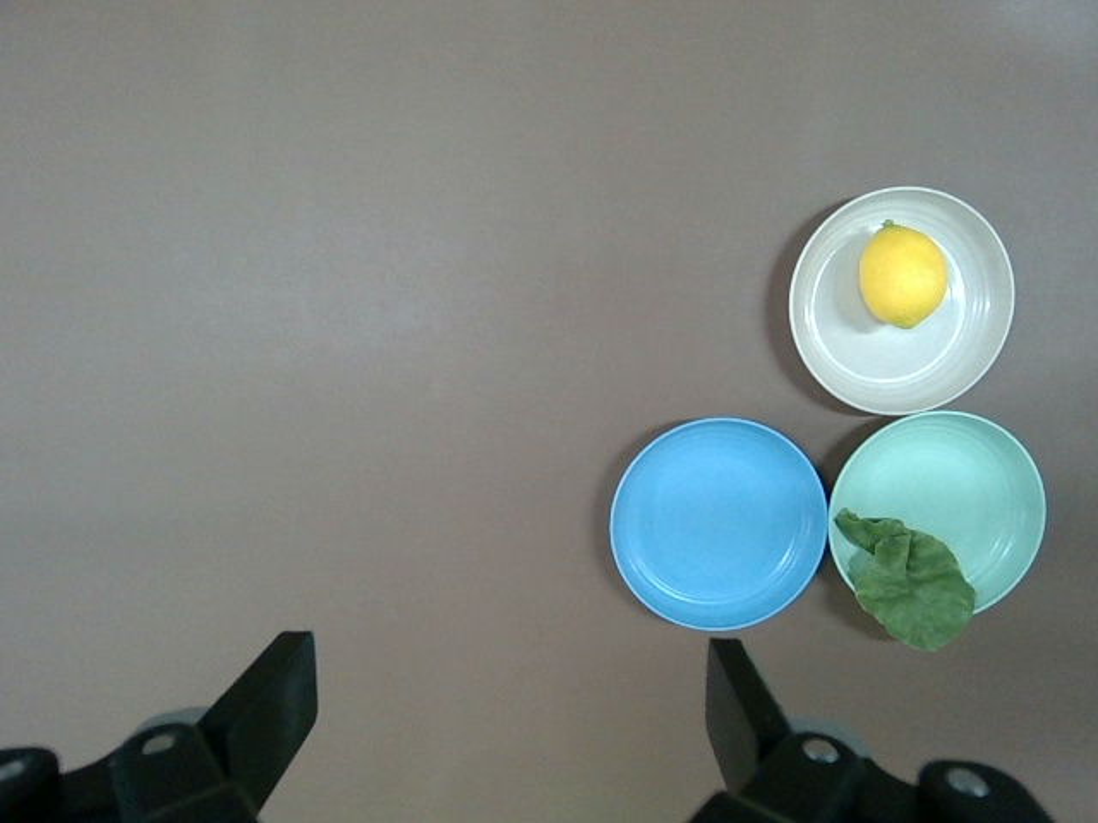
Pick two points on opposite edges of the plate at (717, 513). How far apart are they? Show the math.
Actual span ≈ 19.5 cm
Opposite edges: (611, 524), (826, 524)
Span in pixels = 826 − 611 = 215 px
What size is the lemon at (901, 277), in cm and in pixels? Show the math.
Actual span ≈ 7.5 cm
Opposite edges: (886, 320), (919, 232)
Span in pixels = √((919 − 886)² + (320 − 232)²) = 94 px
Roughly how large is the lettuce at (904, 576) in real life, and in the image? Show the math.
Actual span ≈ 14.9 cm
Opposite edges: (839, 511), (959, 631)
Span in pixels = √((959 − 839)² + (631 − 511)²) = 170 px
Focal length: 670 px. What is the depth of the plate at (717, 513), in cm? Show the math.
Depth = focal length × actual span ÷ span in pixels = 670 × 19.5 ÷ 215 = 60.8 cm
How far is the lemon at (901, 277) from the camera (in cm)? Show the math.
Depth = focal length × actual span ÷ span in pixels = 670 × 7.5 ÷ 94 = 53.5 cm
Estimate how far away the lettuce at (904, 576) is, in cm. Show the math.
Depth = focal length × actual span ÷ span in pixels = 670 × 14.9 ÷ 170 = 58.7 cm
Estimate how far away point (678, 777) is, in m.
0.656
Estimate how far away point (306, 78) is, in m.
0.585
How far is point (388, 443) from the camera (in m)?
0.621
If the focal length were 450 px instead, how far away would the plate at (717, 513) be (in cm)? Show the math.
Depth = focal length × actual span ÷ span in pixels = 450 × 19.5 ÷ 215 = 40.8 cm
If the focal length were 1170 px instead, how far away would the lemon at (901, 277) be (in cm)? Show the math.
Depth = focal length × actual span ÷ span in pixels = 1170 × 7.5 ÷ 94 = 93.4 cm
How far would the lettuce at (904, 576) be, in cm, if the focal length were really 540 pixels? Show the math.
Depth = focal length × actual span ÷ span in pixels = 540 × 14.9 ÷ 170 = 47.3 cm
